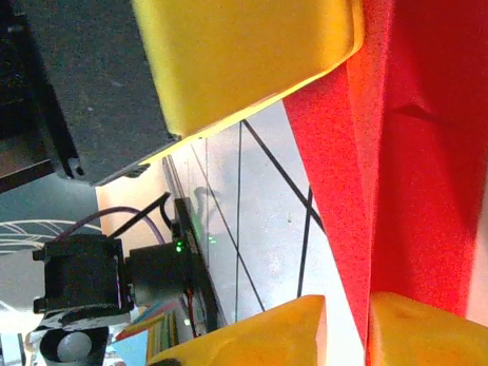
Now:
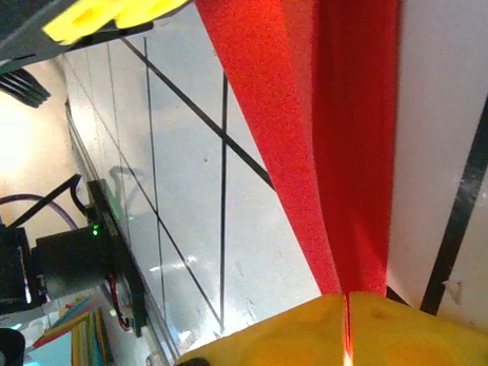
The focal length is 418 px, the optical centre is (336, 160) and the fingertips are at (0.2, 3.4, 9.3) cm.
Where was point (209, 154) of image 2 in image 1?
[293, 217]
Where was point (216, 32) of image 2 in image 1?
[297, 127]
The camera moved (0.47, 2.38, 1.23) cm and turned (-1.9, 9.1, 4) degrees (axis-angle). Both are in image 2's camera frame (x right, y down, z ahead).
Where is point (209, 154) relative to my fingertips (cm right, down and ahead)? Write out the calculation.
Match in image 1: (293, 217)
Lens distortion: small
Corrected for the turn = (293, 217) rotated by (1.9, -9.1, -4) degrees = (228, 210)
Disparity in y = 210 - 154 = 56 px
Pixels from centre = 210 - 160 = 50 px
Depth = (focal length * move down - pixels from centre * move ahead) / disparity = (418 * 2.38 - 50 * 1.23) / 56 = (994.84 - 61.5) / 56 = 933.34 / 56 = 16.7 cm
Right of the camera = (x - centre x) * depth / focal length = (209 - 336) * 16.7 / 418 = -5.1 cm
Down from the camera = (y - centre y) * depth / focal length = (154 - 160) * 16.7 / 418 = -0.2 cm
Offset = (right, down, depth) - fingertips = (-5.1, -0.2, 16.7) - (0.2, 3.4, 9.3) = (-5.3, -3.6, 7.4) cm
Would the fingertips close on that exact spot? no
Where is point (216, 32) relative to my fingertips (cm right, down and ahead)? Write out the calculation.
Match in image 1: (297, 127)
Lens distortion: small
Corrected for the turn = (297, 127) rotated by (1.9, -9.1, -4) degrees = (225, 117)
Disparity in y = 117 - 32 = 85 px
Pixels from centre = 117 - 160 = -43 px
Depth = (focal length * move down - pixels from centre * move ahead) / disparity = (418 * 2.38 - (-43) * 1.23) / 85 = (994.84 - (-52.89)) / 85 = 1047.73 / 85 = 12.3 cm
Right of the camera = (x - centre x) * depth / focal length = (216 - 336) * 12.3 / 418 = -3.5 cm
Down from the camera = (y - centre y) * depth / focal length = (32 - 160) * 12.3 / 418 = -3.8 cm
Offset = (right, down, depth) - fingertips = (-3.5, -3.8, 12.3) - (0.2, 3.4, 9.3) = (-3.7, -7.2, 3.0) cm
Would the fingertips close on that exact spot? no
